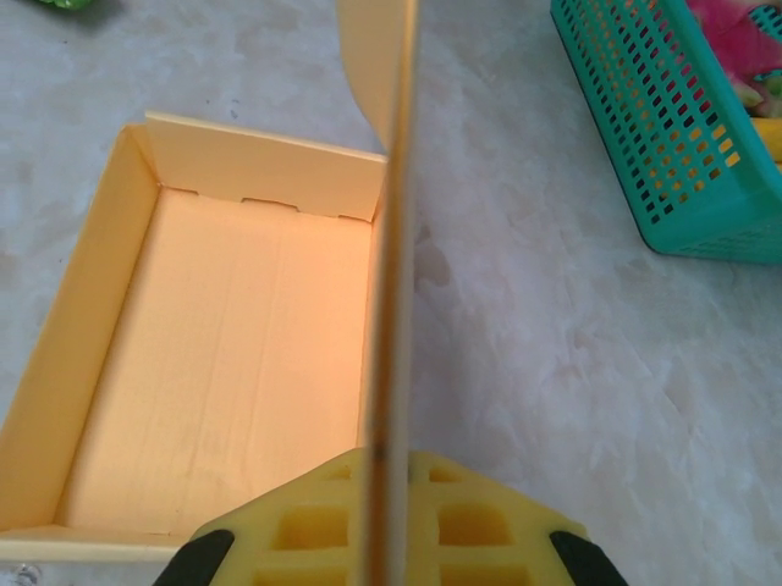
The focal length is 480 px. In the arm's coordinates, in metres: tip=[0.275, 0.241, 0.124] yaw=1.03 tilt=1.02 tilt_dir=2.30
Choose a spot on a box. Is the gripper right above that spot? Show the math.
Box: pixel (202, 369)
Where the gripper would land: (266, 518)
Offset right in the image: about -0.033 m
Offset up in the image: about 0.050 m
Image right, in the arm's axes = (cos(yaw), sin(yaw)) = (cos(1.03), sin(1.03)) = (0.515, 0.857)
Image up, in the arm's axes = (-sin(yaw), cos(yaw)) = (-0.857, 0.515)
Move = offset right * image right + offset up * image up = -0.033 * (0.515, 0.857) + 0.050 * (-0.857, 0.515) = (-0.060, -0.003) m
Target = tip + move = (0.275, 0.241) + (-0.060, -0.003) = (0.215, 0.238) m
Length of the move = sqrt((-0.060)^2 + (-0.003)^2) = 0.060 m
Lined up (within 0.02 m)? 0.060 >= 0.02, so no
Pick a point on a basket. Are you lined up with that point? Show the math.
Basket: pixel (697, 170)
Where the gripper would land: (266, 518)
Offset right in the image: about 0.243 m
Offset up in the image: about 0.210 m
Image right, in the arm's axes = (cos(yaw), sin(yaw)) = (cos(1.03), sin(1.03)) = (0.515, 0.857)
Image up, in the arm's axes = (-sin(yaw), cos(yaw)) = (-0.857, 0.515)
Move = offset right * image right + offset up * image up = 0.243 * (0.515, 0.857) + 0.210 * (-0.857, 0.515) = (-0.055, 0.316) m
Target = tip + move = (0.275, 0.241) + (-0.055, 0.316) = (0.220, 0.557) m
Length of the move = sqrt((-0.055)^2 + 0.316^2) = 0.321 m
Lined up (within 0.02 m)? 0.321 >= 0.02, so no
